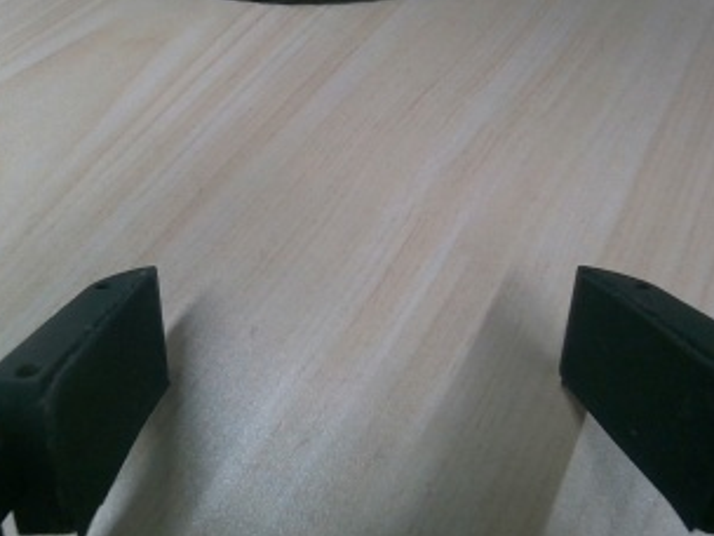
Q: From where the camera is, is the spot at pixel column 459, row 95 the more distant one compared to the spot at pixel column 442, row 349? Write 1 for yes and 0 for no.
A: 1
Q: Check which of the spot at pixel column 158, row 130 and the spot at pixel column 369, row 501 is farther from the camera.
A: the spot at pixel column 158, row 130
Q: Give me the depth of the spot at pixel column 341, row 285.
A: 11.4cm
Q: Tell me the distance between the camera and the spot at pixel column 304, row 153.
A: 13.0cm
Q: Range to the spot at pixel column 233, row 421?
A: 9.8cm
